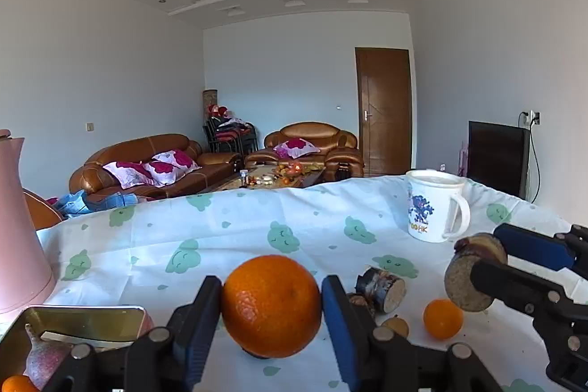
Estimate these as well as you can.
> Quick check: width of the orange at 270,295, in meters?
around 0.041 m
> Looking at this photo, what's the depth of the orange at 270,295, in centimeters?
around 10.4 cm
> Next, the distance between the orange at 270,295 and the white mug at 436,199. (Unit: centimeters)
around 33.5 cm
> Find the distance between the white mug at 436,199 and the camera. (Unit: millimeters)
around 337 mm
